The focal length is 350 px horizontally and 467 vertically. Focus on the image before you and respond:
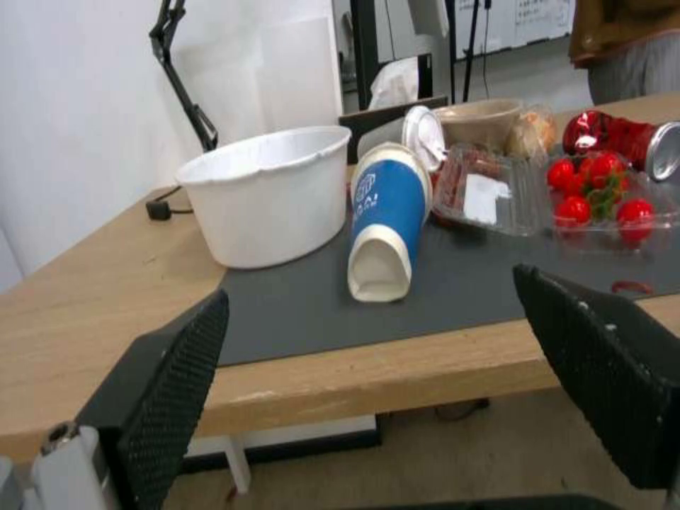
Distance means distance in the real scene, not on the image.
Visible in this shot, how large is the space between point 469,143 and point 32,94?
925 millimetres

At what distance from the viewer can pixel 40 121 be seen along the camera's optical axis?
0.77 m

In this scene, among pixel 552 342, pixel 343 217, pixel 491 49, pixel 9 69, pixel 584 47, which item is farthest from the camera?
pixel 491 49

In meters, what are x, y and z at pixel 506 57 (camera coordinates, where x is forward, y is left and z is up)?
(2.616, -1.257, 1.179)

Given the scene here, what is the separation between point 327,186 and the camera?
37.9cm

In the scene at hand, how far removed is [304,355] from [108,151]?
0.79 meters

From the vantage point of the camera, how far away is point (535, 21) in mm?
2290

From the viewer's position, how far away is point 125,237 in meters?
0.57

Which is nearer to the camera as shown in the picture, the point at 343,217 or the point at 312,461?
the point at 343,217

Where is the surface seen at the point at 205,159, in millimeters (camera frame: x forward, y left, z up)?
(466, 186, 105)

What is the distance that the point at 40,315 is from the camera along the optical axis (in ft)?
1.27

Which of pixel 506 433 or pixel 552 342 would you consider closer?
pixel 552 342

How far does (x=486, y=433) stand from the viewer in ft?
3.48

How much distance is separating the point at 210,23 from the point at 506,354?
2.467 ft

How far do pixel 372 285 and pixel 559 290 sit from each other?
0.20m

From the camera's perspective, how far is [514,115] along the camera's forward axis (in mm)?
499

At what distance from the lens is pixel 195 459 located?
1.10 metres

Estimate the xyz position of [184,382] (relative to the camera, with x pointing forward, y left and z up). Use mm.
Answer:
(86, 40, -23)

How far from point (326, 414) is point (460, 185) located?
264 millimetres

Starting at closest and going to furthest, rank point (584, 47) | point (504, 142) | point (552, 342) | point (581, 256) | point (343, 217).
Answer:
point (552, 342) < point (581, 256) < point (343, 217) < point (504, 142) < point (584, 47)

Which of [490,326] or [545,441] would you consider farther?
[545,441]

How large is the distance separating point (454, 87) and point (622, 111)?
194.9cm

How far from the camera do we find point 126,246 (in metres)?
0.53
